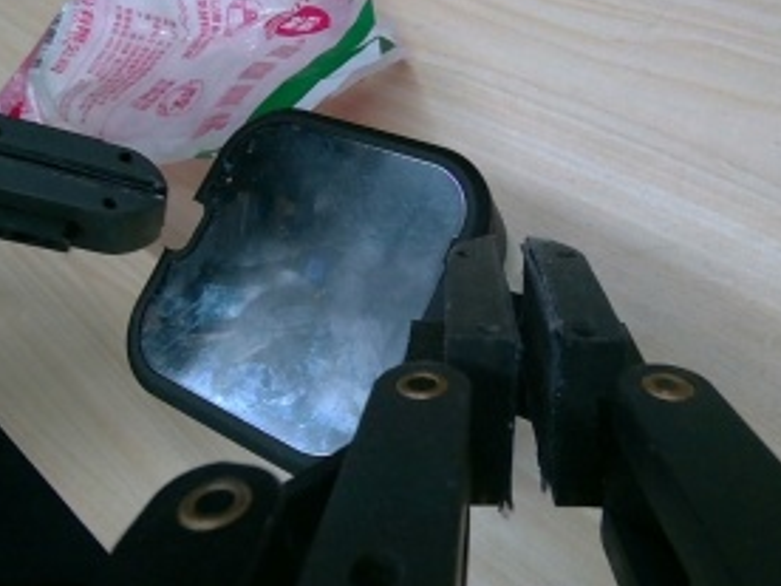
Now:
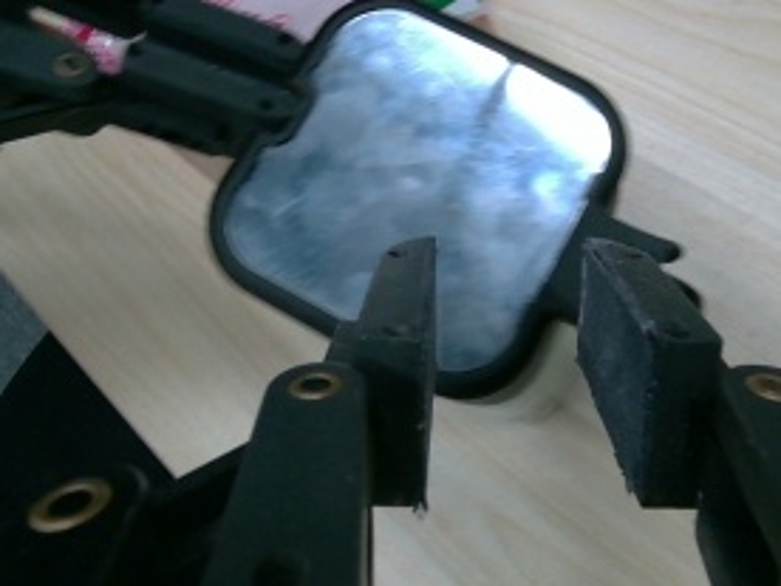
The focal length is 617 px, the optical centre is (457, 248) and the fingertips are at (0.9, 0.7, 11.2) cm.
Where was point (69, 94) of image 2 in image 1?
out of view
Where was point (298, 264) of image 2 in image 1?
[195, 366]
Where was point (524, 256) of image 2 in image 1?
[388, 331]
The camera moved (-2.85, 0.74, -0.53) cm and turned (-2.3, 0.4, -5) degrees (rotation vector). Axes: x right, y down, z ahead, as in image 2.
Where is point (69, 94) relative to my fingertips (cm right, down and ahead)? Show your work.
Same point in image 1: out of view, so can't triangulate
Depth ~ 12.4 cm
Right of the camera = (x - centre x) * depth / focal length = (69 - 457) * 12.4 / 617 = -7.8 cm
Down from the camera = (y - centre y) * depth / focal length = (94 - 248) * 12.4 / 617 = -3.1 cm
Offset = (right, down, depth) - fingertips = (-7.8, -3.1, 12.4) - (0.9, 0.7, 11.2) = (-8.7, -3.8, 1.2) cm
Would closing now pinch that exact spot? no
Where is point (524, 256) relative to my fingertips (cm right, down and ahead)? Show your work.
Same point in image 1: (388, 331)
Lens distortion: small
Without the rotation = (388, 331) rotated by (2.3, -0.4, 5) degrees = (378, 300)
Disparity in x = 378 - 524 = -146 px
Pixels from centre = 378 - 457 = -79 px
Depth = (focal length * move right - pixels from centre * move ahead) / disparity = (617 * (-2.85) - (-79) * (-0.53)) / (-146) = (-1758.45 - 41.87) / (-146) = -1800.32 / (-146) = 12.3 cm
Right of the camera = (x - centre x) * depth / focal length = (524 - 457) * 12.3 / 617 = 1.3 cm
Down from the camera = (y - centre y) * depth / focal length = (256 - 248) * 12.3 / 617 = 0.2 cm
Offset = (right, down, depth) - fingertips = (1.3, 0.2, 12.3) - (0.9, 0.7, 11.2) = (0.4, -0.5, 1.1) cm
Would closing now pinch that exact spot? maybe
